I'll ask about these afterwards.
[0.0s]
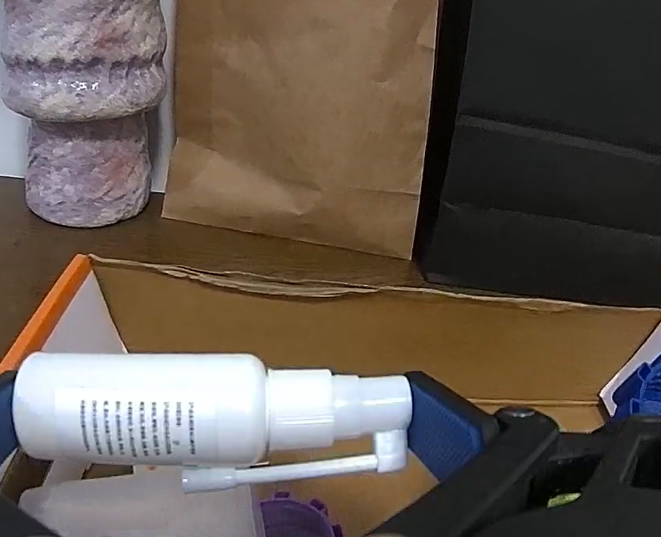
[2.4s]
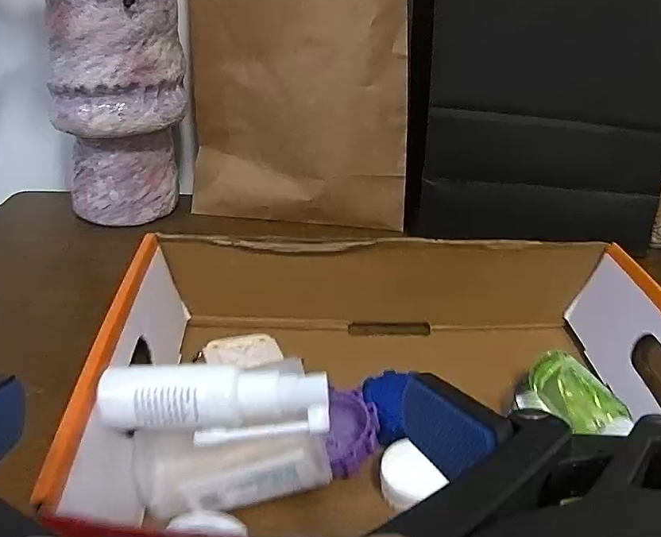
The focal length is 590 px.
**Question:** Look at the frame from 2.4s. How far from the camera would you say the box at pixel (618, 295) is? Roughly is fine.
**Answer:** Roughly 0.38m.

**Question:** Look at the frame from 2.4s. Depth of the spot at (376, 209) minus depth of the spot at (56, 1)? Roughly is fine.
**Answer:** 0.13m behind.

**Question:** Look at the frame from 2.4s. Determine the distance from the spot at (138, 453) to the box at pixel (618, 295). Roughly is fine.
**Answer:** About 0.32m apart.

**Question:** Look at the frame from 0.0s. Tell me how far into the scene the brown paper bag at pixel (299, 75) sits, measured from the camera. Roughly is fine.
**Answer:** 0.43m or so.

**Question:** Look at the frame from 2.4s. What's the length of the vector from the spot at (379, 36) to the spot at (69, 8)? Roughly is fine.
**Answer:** Close to 0.28m.

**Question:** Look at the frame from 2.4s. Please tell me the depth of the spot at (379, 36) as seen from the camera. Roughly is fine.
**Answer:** The camera is 0.51m from the spot at (379, 36).

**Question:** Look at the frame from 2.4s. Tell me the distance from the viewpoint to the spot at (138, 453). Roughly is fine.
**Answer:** Depth: 0.25m.

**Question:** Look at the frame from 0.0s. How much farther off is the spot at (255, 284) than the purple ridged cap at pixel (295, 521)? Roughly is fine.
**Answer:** It's 0.07m deeper.

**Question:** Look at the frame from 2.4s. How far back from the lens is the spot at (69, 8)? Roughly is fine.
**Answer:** About 0.43m from the camera.

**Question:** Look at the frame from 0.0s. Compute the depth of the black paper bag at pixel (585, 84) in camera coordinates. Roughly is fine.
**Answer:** Looks like 0.38m.

